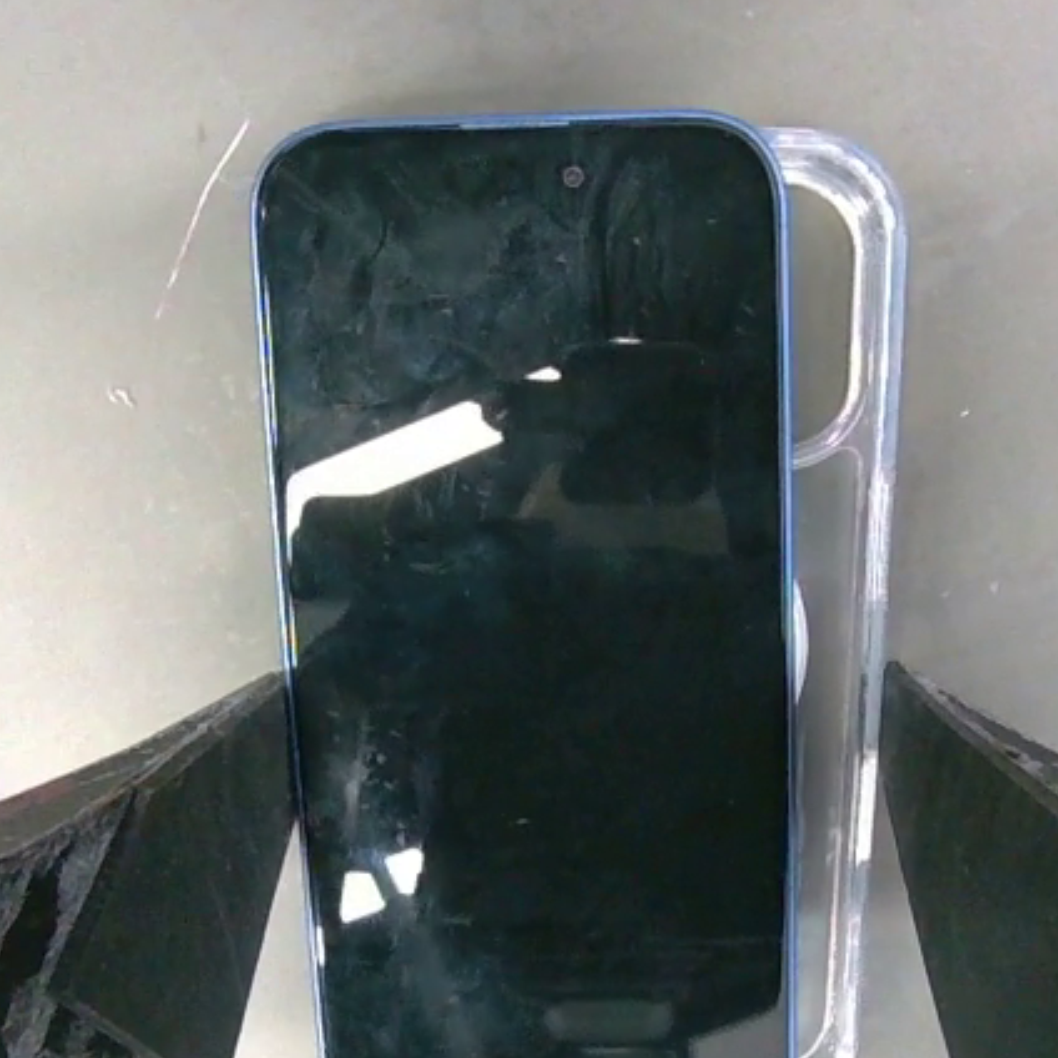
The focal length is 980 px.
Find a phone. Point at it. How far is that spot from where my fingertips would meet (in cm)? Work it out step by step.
Where the fingertips would meet: pixel (594, 695), depth ≈ 14.9 cm
Phone: pixel (522, 315), depth ≈ 12.6 cm
Forward = object depth - fingertip depth = 12.6 - 14.9 = -2.3 cm
Right of the fingertips ≈ -0.9 cm
Down from the fingertips ≈ -5.2 cm
Distance = √(forward² + right² + down²) = √((-2.3)² + (-0.9)² + (-5.2)²) = 5.8 cm
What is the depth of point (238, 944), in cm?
12.2
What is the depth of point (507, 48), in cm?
14.2
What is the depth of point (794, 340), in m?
0.15
